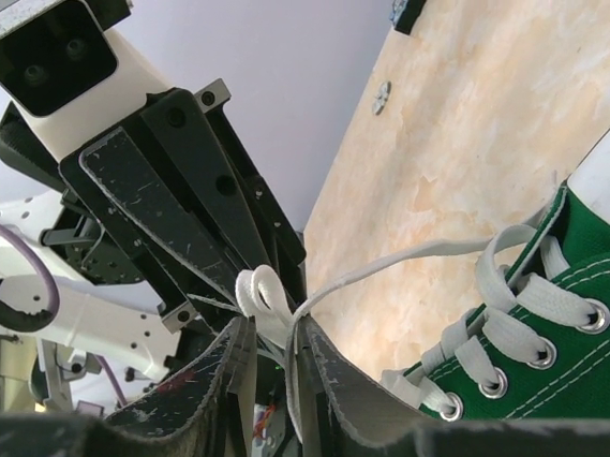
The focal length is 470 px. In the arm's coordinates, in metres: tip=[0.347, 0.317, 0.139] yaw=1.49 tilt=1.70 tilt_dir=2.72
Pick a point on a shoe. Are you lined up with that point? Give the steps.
Shoe: pixel (599, 337)
Going straight down, the gripper lands at: (443, 377)
Offset right in the image ≈ 0.043 m
Offset up in the image ≈ -0.022 m, after correcting for the viewing angle (in raw pixels, the point is above the landing spot)
Image right, in the arm's axes = (cos(yaw), sin(yaw)) = (cos(1.49), sin(1.49)) = (0.081, 0.997)
Image up, in the arm's axes = (-sin(yaw), cos(yaw)) = (-0.997, 0.081)
Move = offset right × image right + offset up × image up = 0.043 × (0.081, 0.997) + (-0.022) × (-0.997, 0.081) = (0.025, 0.041) m
New position = tip + move = (0.347, 0.317) + (0.025, 0.041) = (0.372, 0.358) m
Distance to move = √(0.025² + 0.041²) = 0.048 m
Lined up (within 0.02 m)? 0.048 ≥ 0.02, so no
